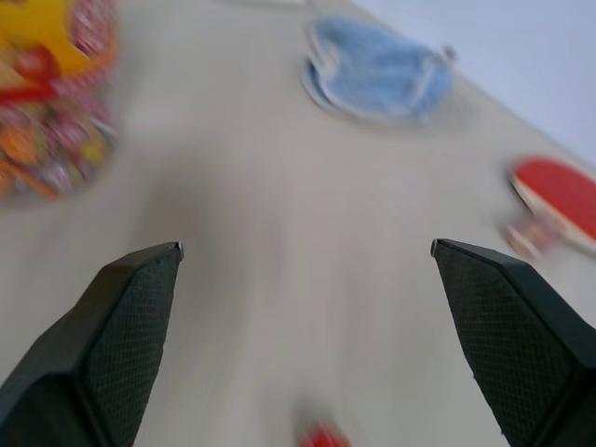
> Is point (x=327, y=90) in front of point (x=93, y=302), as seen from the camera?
Nope
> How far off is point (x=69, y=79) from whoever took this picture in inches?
7.6 inches
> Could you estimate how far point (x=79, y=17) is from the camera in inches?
7.2 inches
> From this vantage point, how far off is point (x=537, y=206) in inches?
14.5 inches
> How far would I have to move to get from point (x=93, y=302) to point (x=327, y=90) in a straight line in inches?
15.7 inches
